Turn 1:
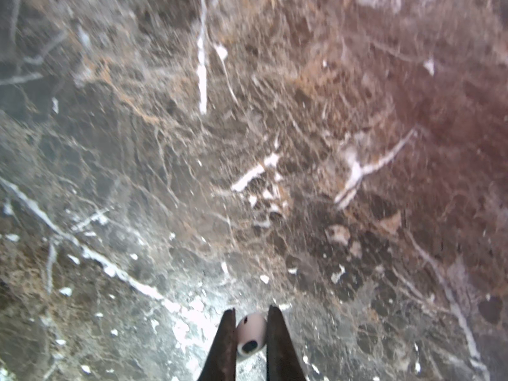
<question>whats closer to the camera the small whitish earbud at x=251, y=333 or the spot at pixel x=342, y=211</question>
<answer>Should be the small whitish earbud at x=251, y=333.</answer>
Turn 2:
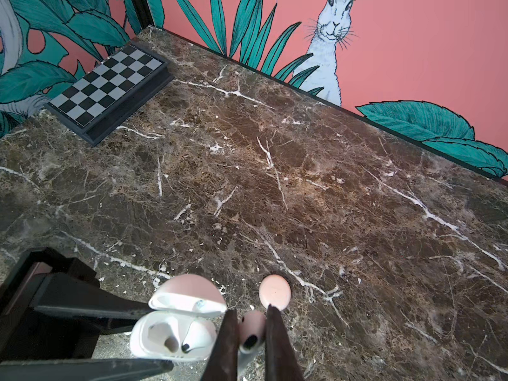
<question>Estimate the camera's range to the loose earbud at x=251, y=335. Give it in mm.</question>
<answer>86 mm or so.</answer>
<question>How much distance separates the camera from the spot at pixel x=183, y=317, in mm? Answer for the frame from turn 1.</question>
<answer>About 149 mm.</answer>
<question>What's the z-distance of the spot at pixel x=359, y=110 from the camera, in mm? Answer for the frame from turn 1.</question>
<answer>151 mm.</answer>
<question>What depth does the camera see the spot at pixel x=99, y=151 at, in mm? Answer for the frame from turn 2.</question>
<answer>Close to 440 mm.</answer>
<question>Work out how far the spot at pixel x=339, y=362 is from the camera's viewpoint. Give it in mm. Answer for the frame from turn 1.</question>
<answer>I'd say 147 mm.</answer>
